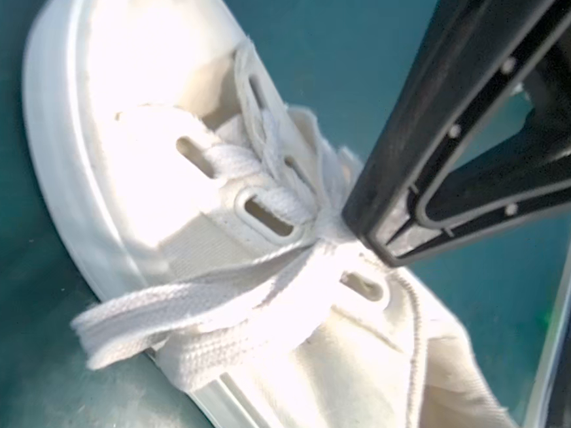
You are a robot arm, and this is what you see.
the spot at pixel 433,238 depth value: 0.131 meters
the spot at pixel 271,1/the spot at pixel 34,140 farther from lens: The spot at pixel 271,1
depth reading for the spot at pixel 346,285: 0.152 meters
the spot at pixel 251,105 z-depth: 0.163 meters
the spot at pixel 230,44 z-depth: 0.173 meters
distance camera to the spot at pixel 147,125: 0.142 meters
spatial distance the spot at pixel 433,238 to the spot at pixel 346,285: 0.033 meters
